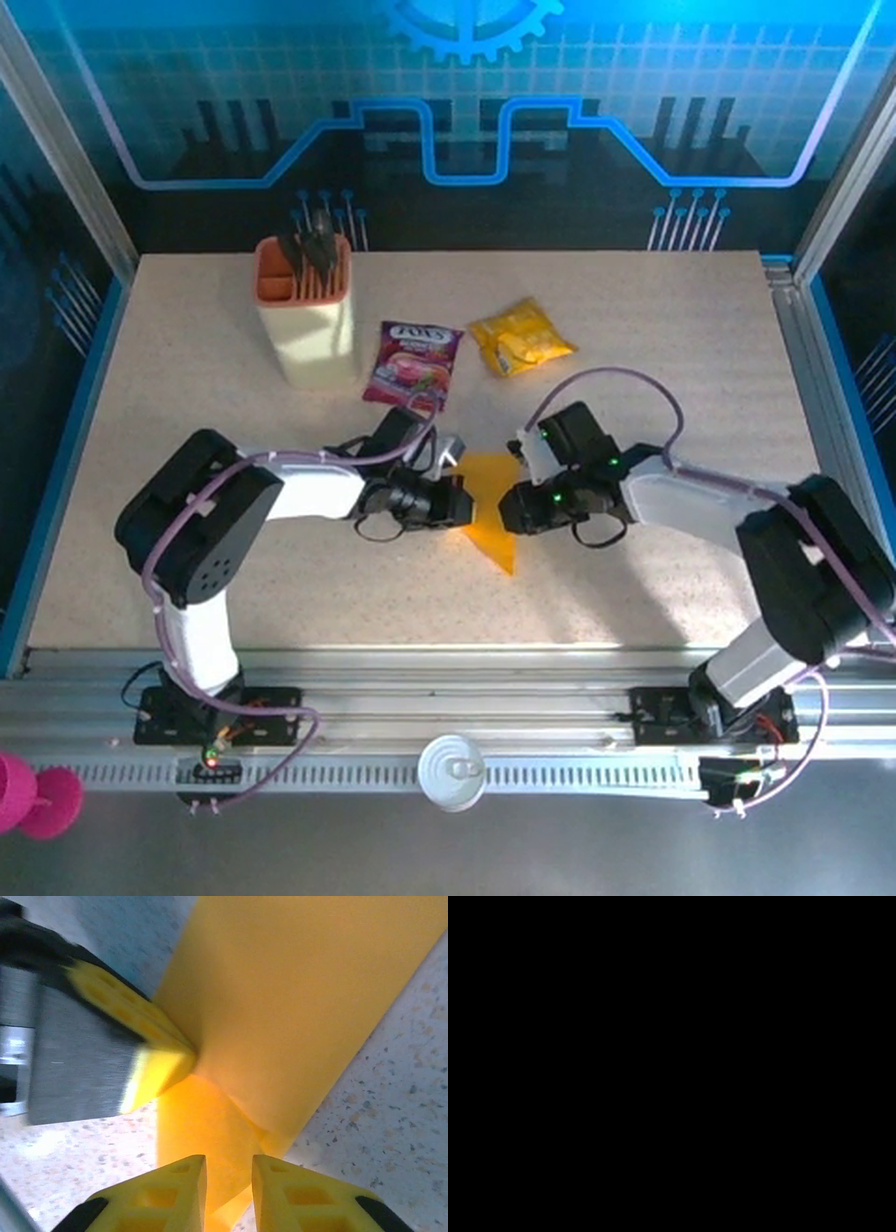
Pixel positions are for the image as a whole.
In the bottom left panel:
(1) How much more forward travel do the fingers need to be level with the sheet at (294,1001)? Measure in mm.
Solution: 46 millimeters
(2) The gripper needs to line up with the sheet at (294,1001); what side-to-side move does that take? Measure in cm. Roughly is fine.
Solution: right: 3 centimeters
